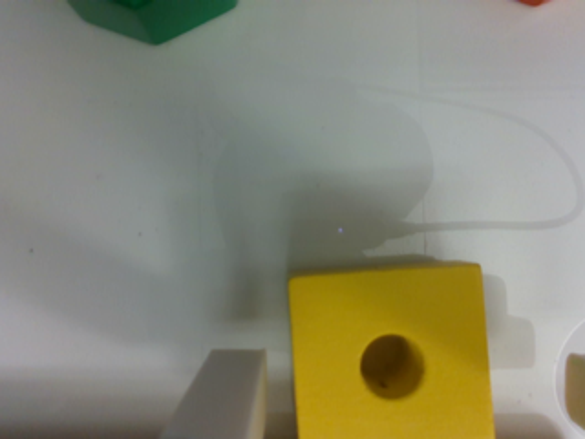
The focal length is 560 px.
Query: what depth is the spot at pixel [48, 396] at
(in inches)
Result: About 6.7 inches.
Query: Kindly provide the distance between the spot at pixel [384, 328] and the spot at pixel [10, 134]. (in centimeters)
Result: It's about 12.4 centimeters.
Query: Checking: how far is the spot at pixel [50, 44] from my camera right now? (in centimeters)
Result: Around 17.1 centimeters.
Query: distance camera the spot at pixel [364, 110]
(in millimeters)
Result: It's roughly 175 millimeters from the lens.
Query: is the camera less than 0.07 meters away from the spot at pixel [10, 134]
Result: No
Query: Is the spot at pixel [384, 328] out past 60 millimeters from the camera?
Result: Yes
